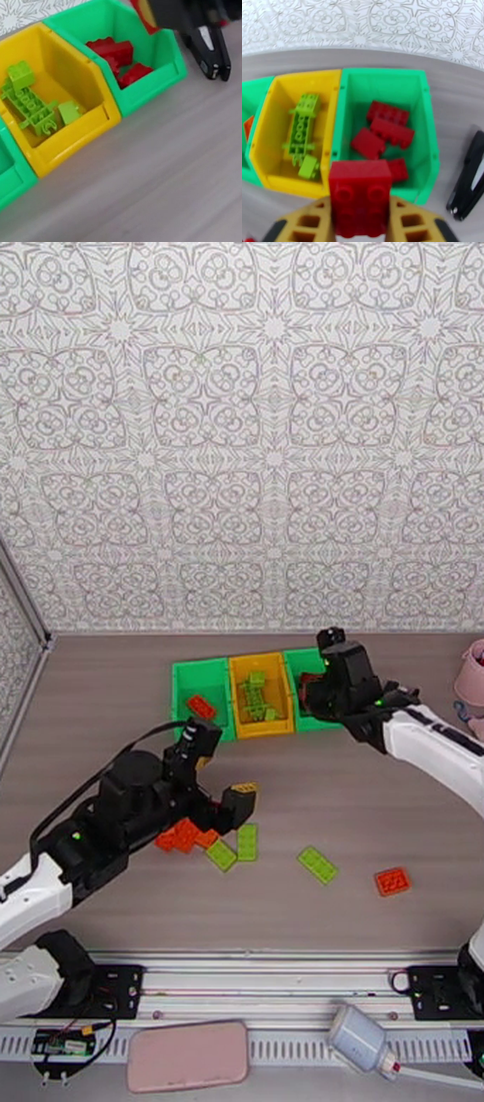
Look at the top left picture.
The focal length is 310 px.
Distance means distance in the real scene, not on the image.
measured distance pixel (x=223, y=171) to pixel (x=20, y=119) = 26.3 centimeters.
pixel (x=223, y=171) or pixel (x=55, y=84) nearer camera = Pixel (x=223, y=171).
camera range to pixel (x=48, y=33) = 38.4 centimeters.
